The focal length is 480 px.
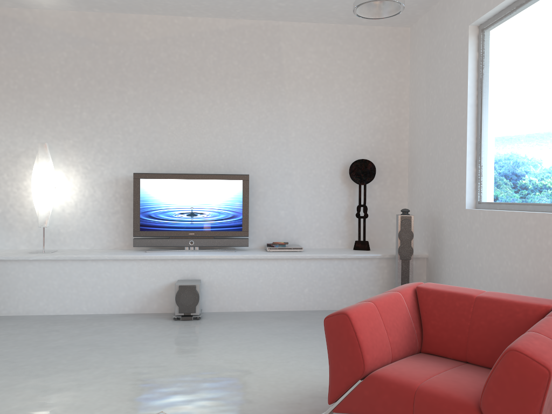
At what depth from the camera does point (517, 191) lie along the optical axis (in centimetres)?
411

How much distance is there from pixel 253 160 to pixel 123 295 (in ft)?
7.26

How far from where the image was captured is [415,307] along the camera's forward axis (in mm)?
3022

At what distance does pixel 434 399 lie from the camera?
7.31 feet

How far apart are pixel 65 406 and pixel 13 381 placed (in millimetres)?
665

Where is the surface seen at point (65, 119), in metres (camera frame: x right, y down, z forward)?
(-2.52, -1.05, 5.73)

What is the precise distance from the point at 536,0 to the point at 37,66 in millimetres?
5262

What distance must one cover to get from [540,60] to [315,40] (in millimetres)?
2897

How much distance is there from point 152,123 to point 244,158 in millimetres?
1191

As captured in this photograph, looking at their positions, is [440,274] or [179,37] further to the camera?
[179,37]

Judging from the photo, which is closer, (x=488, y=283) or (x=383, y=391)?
(x=383, y=391)

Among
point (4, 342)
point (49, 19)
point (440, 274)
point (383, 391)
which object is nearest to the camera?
point (383, 391)

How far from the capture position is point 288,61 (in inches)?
236

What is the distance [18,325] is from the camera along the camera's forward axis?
474cm

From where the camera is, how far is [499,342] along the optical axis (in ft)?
8.62

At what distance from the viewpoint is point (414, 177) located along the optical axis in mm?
5991

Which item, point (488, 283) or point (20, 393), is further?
point (488, 283)

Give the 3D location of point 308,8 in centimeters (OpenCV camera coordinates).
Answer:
(37, -231, 557)

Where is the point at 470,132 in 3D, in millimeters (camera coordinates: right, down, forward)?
(1918, -731, 4718)

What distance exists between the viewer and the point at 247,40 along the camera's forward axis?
19.5 ft

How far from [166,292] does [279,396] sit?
2.54 m

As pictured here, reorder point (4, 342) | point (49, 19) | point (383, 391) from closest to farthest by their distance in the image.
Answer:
point (383, 391) < point (4, 342) < point (49, 19)

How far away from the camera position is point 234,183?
5.73 m
